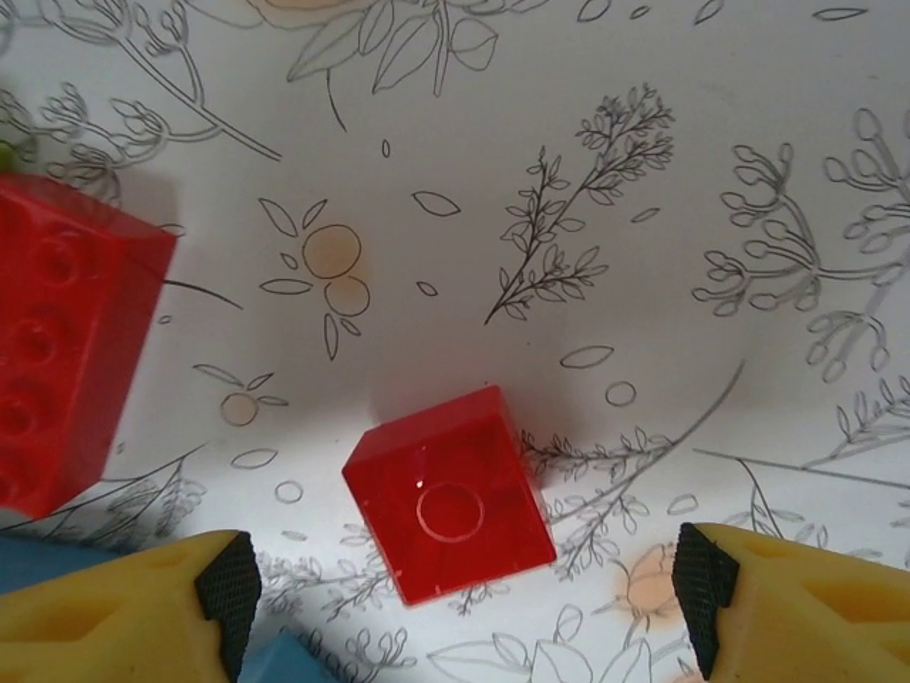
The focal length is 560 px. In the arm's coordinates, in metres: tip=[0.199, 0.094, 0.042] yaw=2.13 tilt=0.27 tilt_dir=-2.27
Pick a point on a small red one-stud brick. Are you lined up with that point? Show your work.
Small red one-stud brick: at (448, 494)
Going straight down, the gripper lands at: (470, 520)
Gap right in the image: about -0.004 m
Gap up in the image: about 0.005 m
Image right, in the arm's axes = (cos(yaw), sin(yaw)) = (cos(2.13), sin(2.13)) = (-0.531, 0.848)
Image up, in the arm's axes = (-sin(yaw), cos(yaw)) = (-0.848, -0.531)
Move = gap right * image right + gap up * image up = -0.004 * (-0.531, 0.848) + 0.005 * (-0.848, -0.531) = (-0.002, -0.006) m
Target = tip + move = (0.199, 0.094) + (-0.002, -0.006) = (0.197, 0.088) m
Distance to move = sqrt((-0.002)^2 + (-0.006)^2) = 0.006 m
Lined up (within 0.02 m)? 0.006 < 0.02, so yes
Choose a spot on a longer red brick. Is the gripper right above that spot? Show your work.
Longer red brick: at (64, 363)
Going straight down, the gripper lands at: (470, 520)
Gap right in the image: about -0.077 m
Gap up in the image: about 0.029 m
Image right, in the arm's axes = (cos(yaw), sin(yaw)) = (cos(2.13), sin(2.13)) = (-0.531, 0.848)
Image up, in the arm's axes = (-sin(yaw), cos(yaw)) = (-0.848, -0.531)
Move = gap right * image right + gap up * image up = -0.077 * (-0.531, 0.848) + 0.029 * (-0.848, -0.531) = (0.016, -0.081) m
Target = tip + move = (0.199, 0.094) + (0.016, -0.081) = (0.215, 0.013) m
Distance to move = sqrt(0.016^2 + (-0.081)^2) = 0.083 m
Lined up (within 0.02 m)? 0.083 >= 0.02, so no
